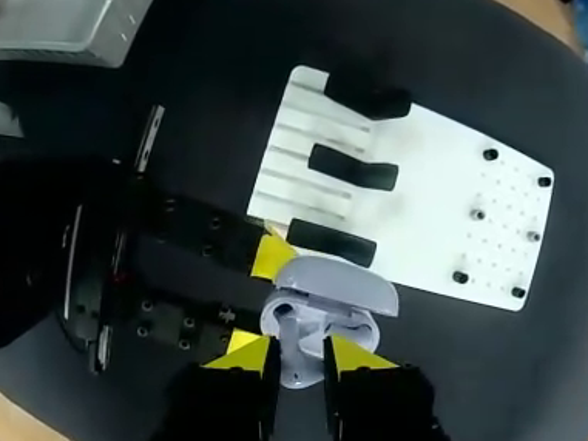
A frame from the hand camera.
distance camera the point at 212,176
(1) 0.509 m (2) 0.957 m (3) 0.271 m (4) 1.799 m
(3) 0.271 m
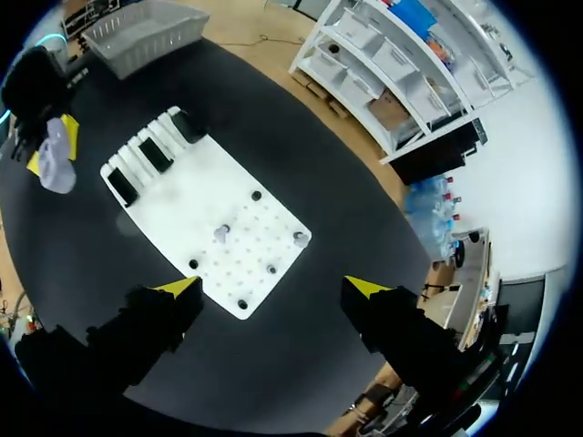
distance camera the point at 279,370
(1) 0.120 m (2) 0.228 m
(2) 0.228 m
